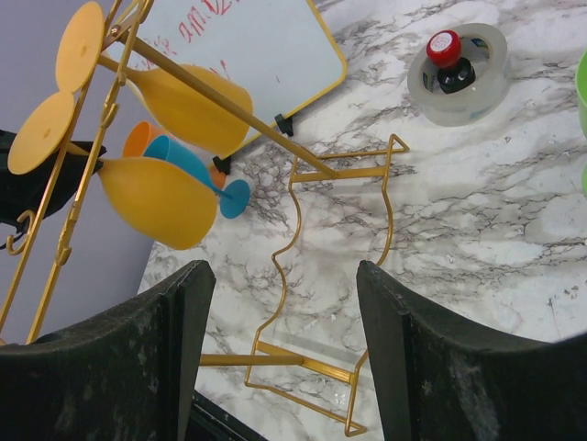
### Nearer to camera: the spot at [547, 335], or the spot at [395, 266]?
The spot at [547, 335] is in front.

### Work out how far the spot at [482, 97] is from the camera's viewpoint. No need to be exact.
It's about 39 centimetres away.

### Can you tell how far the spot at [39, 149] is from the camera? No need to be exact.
26 centimetres or so.

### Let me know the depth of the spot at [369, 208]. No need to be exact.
I'd estimate 47 centimetres.

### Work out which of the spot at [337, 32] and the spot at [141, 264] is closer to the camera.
Should be the spot at [337, 32].

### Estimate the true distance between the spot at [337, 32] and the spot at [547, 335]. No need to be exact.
It comes to 54 centimetres.

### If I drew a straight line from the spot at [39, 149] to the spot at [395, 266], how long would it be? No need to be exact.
roughly 37 centimetres

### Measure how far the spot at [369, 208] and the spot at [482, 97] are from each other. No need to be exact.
Estimated: 18 centimetres.

